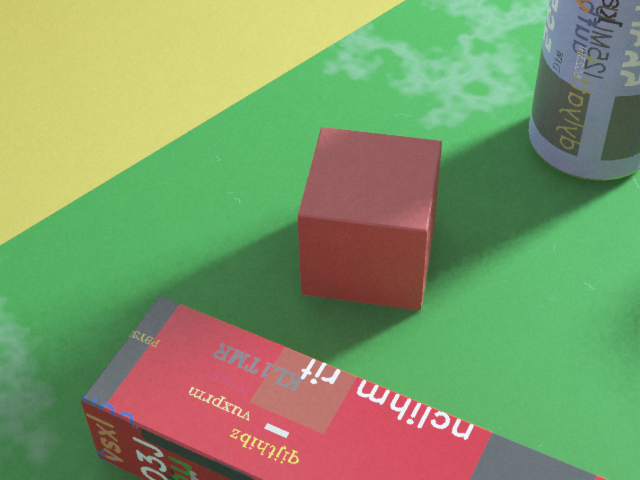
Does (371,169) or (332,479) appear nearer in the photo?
(332,479)

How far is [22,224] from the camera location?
1482mm

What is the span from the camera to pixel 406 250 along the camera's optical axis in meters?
0.42

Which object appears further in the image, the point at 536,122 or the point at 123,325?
the point at 536,122

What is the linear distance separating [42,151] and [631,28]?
1.25 m

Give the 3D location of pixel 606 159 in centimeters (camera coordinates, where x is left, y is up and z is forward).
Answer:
(-11.5, 3.2, 47.0)

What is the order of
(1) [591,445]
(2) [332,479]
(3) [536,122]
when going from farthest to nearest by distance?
(3) [536,122] → (1) [591,445] → (2) [332,479]

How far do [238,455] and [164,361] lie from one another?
44mm

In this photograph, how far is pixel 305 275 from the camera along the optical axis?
0.44 meters

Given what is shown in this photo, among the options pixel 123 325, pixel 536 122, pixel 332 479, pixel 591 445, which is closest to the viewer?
pixel 332 479

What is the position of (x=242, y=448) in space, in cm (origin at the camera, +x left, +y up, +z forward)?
(2.4, -6.4, 36.1)

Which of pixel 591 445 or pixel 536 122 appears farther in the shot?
pixel 536 122

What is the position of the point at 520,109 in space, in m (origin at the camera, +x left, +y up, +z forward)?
(-0.088, 0.057, 0.513)

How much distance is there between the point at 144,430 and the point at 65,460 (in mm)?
50

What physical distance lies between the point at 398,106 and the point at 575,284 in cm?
12.0

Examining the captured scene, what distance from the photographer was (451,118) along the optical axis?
0.51 meters

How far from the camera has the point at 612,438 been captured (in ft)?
1.33

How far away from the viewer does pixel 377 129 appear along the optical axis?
0.51 meters

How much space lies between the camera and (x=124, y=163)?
1.55 metres

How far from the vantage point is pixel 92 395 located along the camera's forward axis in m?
0.37

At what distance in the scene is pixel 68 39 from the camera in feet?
5.64

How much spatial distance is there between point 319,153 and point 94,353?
0.366ft

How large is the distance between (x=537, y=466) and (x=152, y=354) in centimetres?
12.9
